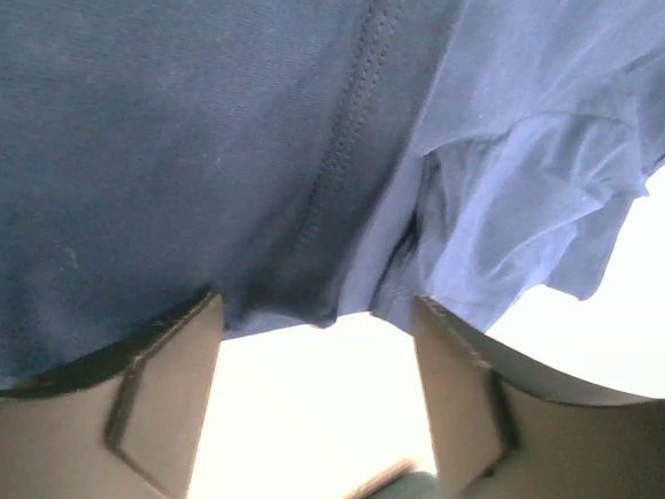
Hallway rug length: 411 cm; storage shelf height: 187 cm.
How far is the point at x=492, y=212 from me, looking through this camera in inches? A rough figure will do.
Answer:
Approx. 10 inches
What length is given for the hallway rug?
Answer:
411 cm
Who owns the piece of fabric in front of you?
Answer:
I can't tell who owns it from the photo.
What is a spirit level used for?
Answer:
It is used to check whether a surface is perfectly horizontal or vertical.
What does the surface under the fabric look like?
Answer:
It is a plain, bright white surface.
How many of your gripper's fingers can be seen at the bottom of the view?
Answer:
Two gripper fingers can be seen.
